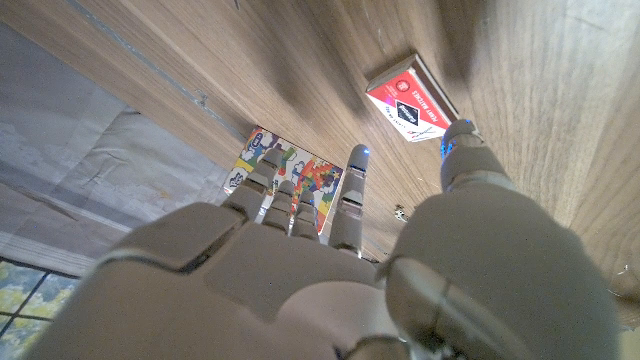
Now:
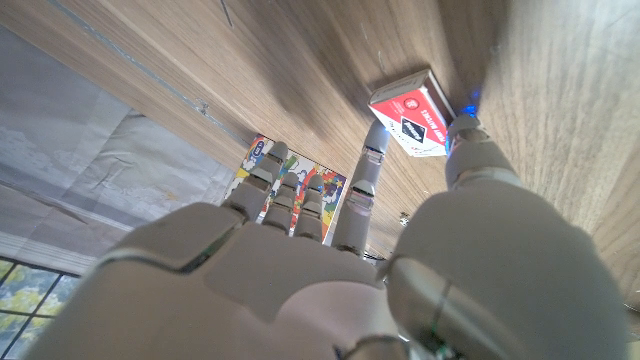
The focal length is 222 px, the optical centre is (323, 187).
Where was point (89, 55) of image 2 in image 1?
[87, 47]
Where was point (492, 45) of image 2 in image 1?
[482, 18]
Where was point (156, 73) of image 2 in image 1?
[156, 64]
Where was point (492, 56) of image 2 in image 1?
[482, 29]
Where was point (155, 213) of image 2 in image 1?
[148, 211]
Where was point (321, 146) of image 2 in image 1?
[319, 136]
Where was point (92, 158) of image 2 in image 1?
[84, 154]
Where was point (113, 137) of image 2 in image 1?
[107, 133]
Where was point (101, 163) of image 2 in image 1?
[93, 159]
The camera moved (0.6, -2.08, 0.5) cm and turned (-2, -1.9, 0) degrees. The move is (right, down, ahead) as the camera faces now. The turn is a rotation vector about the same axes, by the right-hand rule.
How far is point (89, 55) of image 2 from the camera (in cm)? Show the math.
In image 1: (87, 47)
Lens distortion: small, but non-square pixels can throw off triangulation
Depth: about 29.3 cm
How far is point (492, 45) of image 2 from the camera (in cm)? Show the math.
In image 1: (482, 18)
Lens distortion: small, but non-square pixels can throw off triangulation
Depth: about 9.2 cm
